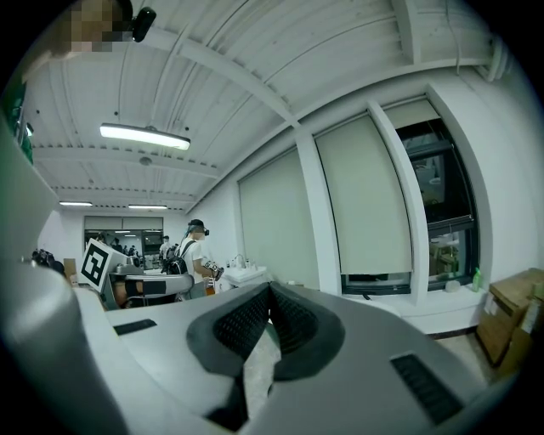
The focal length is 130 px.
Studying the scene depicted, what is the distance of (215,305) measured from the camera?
0.230 ft

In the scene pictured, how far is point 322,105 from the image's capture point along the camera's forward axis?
117.1 centimetres

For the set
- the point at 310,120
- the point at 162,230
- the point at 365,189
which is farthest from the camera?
the point at 162,230

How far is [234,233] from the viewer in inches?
97.56

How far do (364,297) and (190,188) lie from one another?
171.41 inches

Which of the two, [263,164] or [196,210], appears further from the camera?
[196,210]

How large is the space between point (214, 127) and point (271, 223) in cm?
170.1

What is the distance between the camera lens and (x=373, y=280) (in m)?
1.365

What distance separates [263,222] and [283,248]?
570mm

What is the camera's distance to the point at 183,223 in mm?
4393

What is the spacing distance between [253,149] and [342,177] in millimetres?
1418

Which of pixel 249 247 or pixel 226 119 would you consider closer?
pixel 226 119

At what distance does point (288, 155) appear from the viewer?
1843 millimetres

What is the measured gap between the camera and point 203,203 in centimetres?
369.3

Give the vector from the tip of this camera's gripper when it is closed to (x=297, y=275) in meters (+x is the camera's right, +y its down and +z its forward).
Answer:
(0.363, 0.728, 1.586)

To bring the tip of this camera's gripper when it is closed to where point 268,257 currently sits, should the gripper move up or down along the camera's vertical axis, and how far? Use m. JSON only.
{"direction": "down", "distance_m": 0.573}

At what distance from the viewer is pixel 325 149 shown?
4.833 ft

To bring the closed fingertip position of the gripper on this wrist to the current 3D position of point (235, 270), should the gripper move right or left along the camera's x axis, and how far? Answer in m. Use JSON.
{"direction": "left", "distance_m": 0.584}

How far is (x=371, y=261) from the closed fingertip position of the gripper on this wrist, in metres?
1.517

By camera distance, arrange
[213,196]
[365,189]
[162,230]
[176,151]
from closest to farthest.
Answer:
[365,189] → [176,151] → [213,196] → [162,230]

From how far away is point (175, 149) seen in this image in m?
1.705

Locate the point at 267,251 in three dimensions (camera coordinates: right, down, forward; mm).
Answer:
(-70, 514, 2074)

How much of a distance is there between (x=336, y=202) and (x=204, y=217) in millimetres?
3525

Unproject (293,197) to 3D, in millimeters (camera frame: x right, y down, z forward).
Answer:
(311, -315, 1774)

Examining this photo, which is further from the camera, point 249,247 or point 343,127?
point 249,247

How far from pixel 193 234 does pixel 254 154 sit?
1.674m

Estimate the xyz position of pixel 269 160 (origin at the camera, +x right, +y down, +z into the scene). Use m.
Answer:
(-0.044, -1.032, 2.093)
